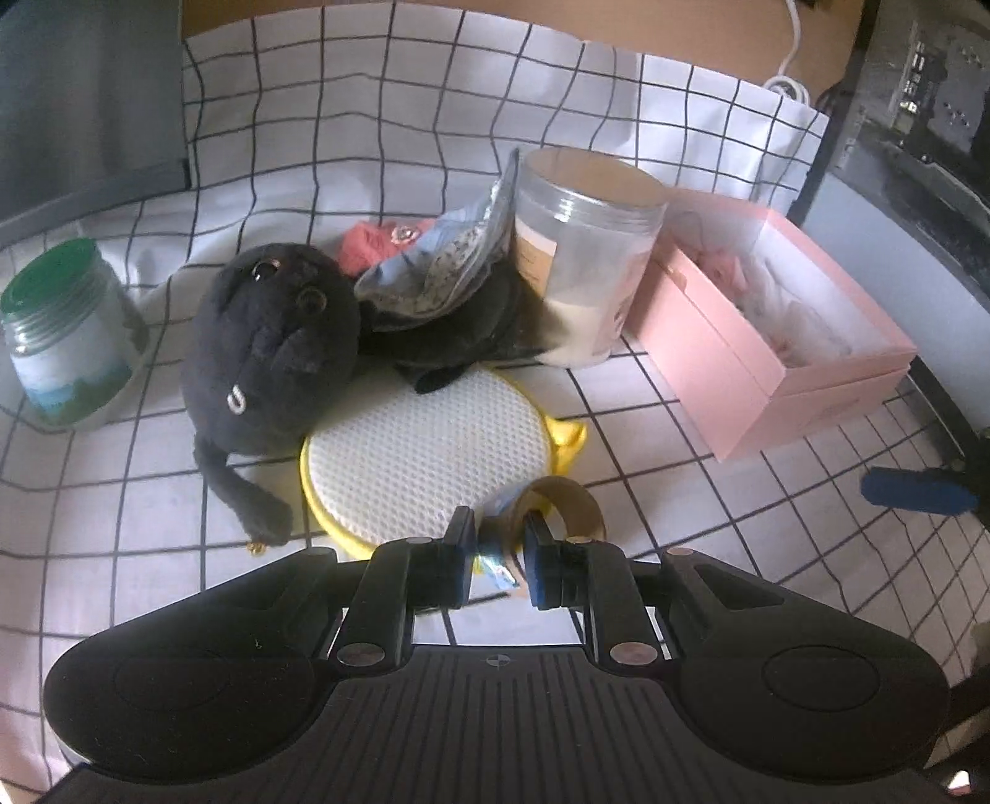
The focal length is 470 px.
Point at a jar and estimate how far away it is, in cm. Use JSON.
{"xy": [589, 213], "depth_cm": 18.1}
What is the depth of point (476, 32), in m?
0.24
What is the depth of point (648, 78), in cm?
31.9
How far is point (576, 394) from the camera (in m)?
0.24
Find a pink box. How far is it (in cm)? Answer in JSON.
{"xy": [747, 403], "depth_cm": 19.7}
